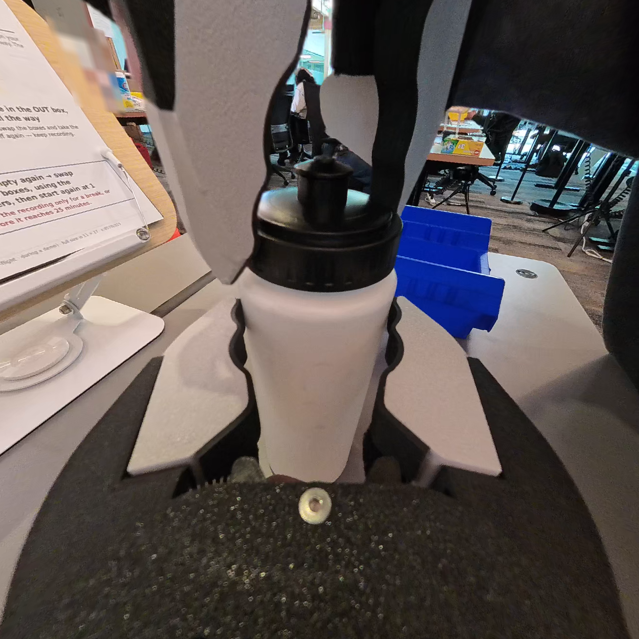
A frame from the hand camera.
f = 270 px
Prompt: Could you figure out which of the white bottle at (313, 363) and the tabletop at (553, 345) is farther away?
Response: tabletop

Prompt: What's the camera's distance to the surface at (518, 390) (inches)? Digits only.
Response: 11.7

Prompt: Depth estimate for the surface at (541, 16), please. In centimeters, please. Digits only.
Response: 16.1

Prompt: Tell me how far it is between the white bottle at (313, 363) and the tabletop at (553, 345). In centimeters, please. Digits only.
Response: 39.5

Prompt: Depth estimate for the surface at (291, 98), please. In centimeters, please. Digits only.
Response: 308.6

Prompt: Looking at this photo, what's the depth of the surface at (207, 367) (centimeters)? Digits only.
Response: 8.4

